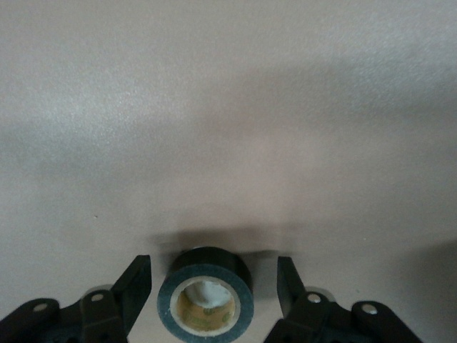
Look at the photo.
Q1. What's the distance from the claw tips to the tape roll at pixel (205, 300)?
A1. Close to 1.3 cm.

